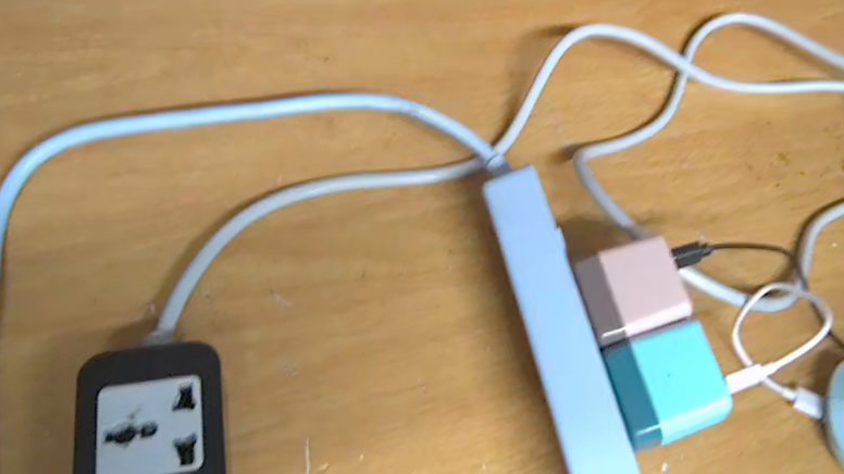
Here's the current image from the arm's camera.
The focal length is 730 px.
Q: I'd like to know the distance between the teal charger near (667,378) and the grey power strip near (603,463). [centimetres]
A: Approx. 4.2 cm.
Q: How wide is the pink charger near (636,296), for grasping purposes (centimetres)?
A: Approx. 4.4 cm.
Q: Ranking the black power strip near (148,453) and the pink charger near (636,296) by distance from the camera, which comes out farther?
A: The pink charger.
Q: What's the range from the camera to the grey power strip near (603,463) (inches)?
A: Approx. 11.3 in.
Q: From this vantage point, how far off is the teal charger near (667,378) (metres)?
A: Approx. 0.301 m.
